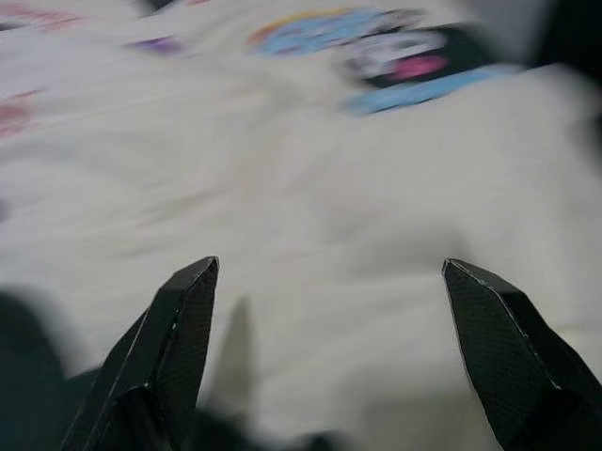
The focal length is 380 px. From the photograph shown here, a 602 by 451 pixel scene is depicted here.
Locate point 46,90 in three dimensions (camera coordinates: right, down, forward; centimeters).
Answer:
(-15.1, -7.7, 22.4)

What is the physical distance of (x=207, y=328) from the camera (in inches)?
3.78

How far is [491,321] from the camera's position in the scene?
0.280 feet

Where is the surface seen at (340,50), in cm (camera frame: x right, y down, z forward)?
(4.0, -18.1, 40.3)

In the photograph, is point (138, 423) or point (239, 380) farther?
point (239, 380)

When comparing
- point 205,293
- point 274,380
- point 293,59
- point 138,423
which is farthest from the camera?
point 293,59

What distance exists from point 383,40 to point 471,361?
0.391 meters

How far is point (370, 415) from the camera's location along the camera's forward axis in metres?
0.123

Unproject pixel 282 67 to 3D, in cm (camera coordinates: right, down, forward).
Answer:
(-2.0, -15.7, 38.8)

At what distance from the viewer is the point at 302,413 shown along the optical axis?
0.127 metres

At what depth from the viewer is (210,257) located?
0.360 feet

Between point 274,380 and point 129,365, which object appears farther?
point 274,380

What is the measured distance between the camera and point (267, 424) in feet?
0.416

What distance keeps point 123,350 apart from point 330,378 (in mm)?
82

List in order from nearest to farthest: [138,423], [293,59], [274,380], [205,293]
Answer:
[138,423] → [205,293] → [274,380] → [293,59]

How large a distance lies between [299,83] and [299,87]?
0.013 metres

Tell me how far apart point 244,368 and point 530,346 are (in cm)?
9.9

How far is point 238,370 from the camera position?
14.1 cm

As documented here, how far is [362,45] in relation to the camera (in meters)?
0.406

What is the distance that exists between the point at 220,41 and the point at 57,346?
41.2 cm

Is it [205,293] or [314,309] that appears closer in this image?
[205,293]

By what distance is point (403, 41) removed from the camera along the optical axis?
398 mm

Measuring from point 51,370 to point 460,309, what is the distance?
0.147 m
